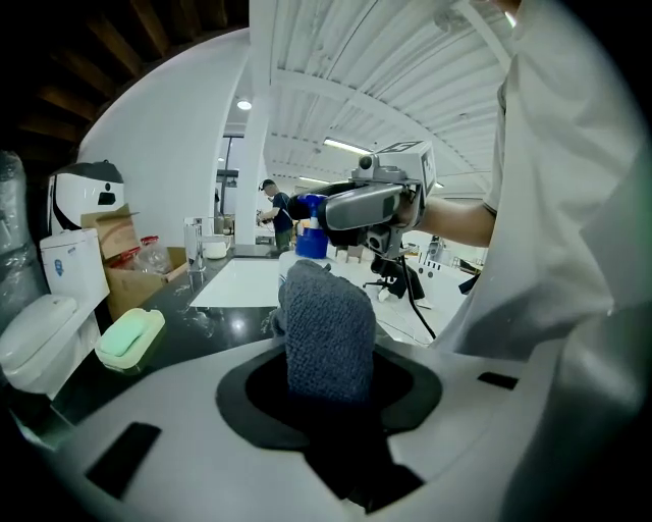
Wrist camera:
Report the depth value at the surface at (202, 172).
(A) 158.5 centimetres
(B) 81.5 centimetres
(B)
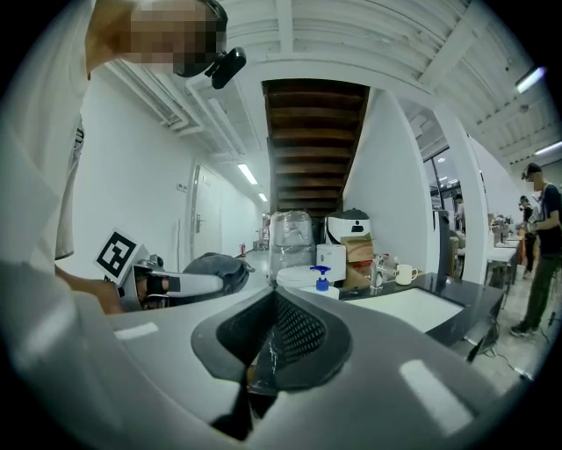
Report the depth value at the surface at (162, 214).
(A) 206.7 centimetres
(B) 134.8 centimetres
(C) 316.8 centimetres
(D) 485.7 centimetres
(B)
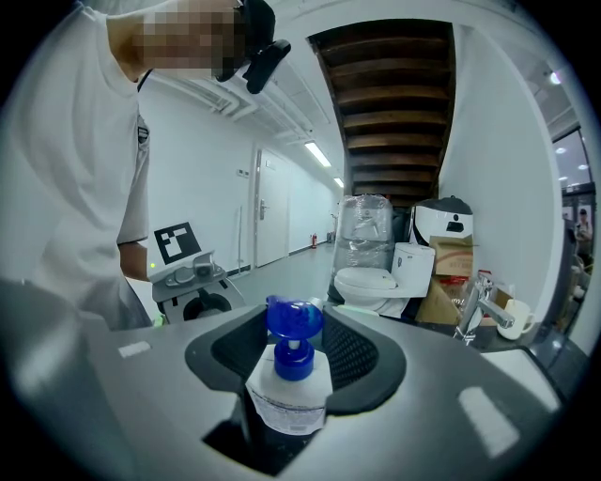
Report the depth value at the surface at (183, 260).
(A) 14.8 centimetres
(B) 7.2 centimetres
(A)
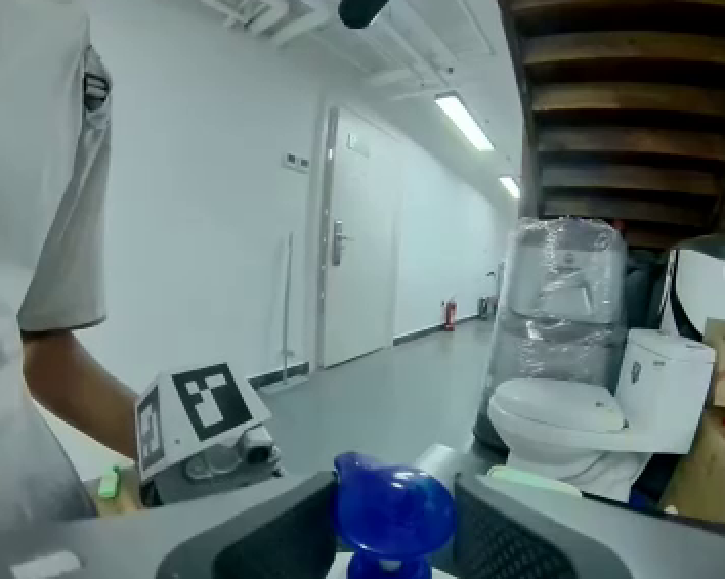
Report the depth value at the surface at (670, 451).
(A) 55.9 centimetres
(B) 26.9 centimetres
(A)
